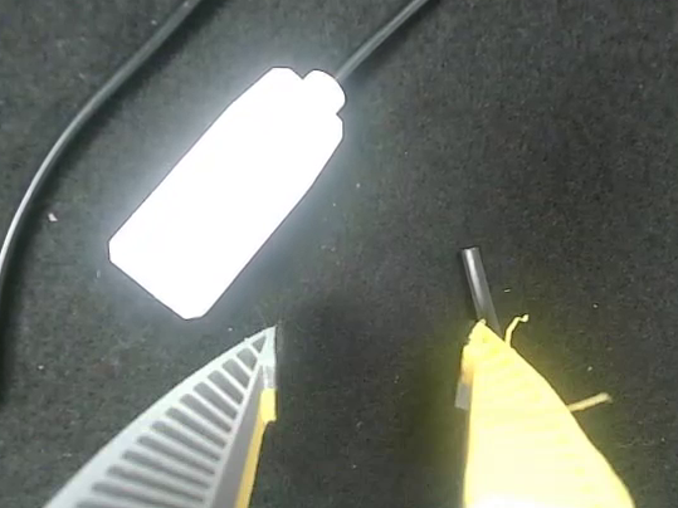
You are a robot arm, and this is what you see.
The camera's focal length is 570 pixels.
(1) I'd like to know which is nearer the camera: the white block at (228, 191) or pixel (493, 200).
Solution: the white block at (228, 191)
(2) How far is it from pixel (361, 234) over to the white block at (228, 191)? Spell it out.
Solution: two inches
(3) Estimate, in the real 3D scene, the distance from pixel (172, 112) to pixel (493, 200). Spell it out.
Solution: three inches
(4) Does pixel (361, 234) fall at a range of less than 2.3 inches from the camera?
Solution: nope
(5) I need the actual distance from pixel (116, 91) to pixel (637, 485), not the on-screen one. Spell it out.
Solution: seven inches
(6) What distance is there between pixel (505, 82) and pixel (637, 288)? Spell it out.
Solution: three inches
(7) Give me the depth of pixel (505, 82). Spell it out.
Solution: six inches
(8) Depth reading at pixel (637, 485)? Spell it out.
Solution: seven inches
